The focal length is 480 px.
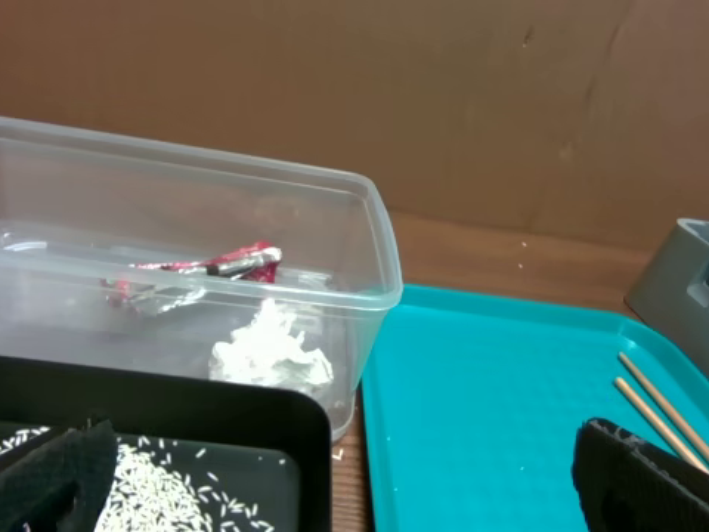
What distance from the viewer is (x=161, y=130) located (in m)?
0.571

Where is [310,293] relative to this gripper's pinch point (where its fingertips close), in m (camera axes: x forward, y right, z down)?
(0.151, -0.020, -0.020)

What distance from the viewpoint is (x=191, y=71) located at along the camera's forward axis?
53.8 cm

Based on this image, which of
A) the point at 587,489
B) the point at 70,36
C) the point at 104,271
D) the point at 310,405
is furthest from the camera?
the point at 70,36

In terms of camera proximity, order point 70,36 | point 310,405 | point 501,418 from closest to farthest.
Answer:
point 310,405, point 501,418, point 70,36

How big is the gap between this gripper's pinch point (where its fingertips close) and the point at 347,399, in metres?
0.212

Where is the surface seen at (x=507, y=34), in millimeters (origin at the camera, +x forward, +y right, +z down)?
(531, 169, -256)

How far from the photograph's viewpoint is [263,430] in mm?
275

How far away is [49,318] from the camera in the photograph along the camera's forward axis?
9.70 inches

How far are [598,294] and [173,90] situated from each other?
53.8 cm

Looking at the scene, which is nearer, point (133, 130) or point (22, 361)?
point (22, 361)

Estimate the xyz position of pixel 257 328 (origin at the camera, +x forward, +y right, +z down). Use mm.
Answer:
(258, -52, 34)

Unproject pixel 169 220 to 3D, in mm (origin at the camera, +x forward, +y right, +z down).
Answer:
(408, -159, -39)

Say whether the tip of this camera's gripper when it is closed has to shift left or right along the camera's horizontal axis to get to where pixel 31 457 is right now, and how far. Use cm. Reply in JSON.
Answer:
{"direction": "left", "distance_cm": 4.6}

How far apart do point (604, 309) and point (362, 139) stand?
33.5cm

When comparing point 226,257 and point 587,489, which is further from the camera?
point 226,257

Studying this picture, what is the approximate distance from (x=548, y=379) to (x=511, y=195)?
30.6 cm

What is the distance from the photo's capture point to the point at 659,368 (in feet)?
1.431

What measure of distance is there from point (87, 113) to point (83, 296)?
16.27 inches

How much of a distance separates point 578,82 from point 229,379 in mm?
520

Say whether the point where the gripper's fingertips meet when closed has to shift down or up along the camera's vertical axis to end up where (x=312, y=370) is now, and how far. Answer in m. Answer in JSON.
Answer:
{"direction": "down", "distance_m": 0.028}

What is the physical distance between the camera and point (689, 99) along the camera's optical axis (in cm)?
57.8

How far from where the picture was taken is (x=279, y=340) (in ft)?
0.871

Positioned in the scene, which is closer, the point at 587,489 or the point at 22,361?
the point at 587,489

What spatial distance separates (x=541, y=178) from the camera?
2.035 ft

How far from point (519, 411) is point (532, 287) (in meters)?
0.209

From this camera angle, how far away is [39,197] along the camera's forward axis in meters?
0.389
